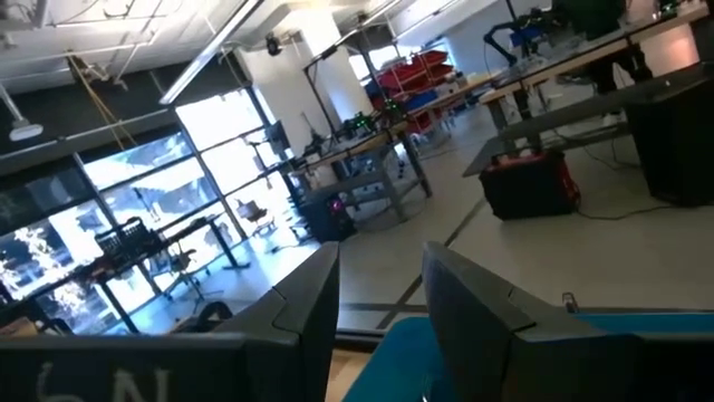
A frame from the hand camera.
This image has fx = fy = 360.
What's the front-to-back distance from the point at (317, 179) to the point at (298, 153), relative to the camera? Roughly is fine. 3 feet.
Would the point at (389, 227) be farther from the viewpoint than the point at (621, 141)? Yep.
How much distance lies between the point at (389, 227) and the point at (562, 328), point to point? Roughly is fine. 12 feet.
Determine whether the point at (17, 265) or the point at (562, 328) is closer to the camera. The point at (562, 328).
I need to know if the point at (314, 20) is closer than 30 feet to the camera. Yep.
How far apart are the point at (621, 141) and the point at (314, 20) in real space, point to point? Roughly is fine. 14 feet.
